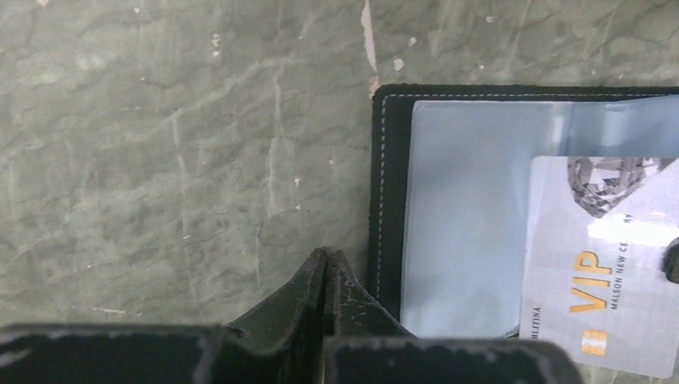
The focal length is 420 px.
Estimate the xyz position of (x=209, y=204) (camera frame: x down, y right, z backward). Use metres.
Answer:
(0.004, -0.043, -0.139)

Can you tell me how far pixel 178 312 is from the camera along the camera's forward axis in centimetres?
14.6

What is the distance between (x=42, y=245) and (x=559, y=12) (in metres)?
0.192

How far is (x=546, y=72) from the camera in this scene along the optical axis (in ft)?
0.502

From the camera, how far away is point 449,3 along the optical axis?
0.140 meters

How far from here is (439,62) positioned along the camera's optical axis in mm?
144

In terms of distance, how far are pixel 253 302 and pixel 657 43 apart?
0.601 feet

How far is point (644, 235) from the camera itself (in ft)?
0.464

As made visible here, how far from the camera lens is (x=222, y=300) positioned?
148mm

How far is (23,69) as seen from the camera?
120 mm

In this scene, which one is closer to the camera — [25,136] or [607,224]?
[25,136]

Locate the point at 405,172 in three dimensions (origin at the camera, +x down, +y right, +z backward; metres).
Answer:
(-0.007, 0.023, -0.146)

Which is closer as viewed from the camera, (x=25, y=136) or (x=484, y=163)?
(x=25, y=136)

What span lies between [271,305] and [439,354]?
0.212 feet

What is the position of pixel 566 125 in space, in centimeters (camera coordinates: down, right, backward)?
(-2.5, 8.5, -15.4)

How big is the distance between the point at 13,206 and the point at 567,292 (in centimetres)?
19.4

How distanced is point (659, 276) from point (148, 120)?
18.1cm

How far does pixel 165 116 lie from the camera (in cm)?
13.1

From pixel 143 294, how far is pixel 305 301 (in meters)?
0.078

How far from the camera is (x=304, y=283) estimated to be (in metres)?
0.106
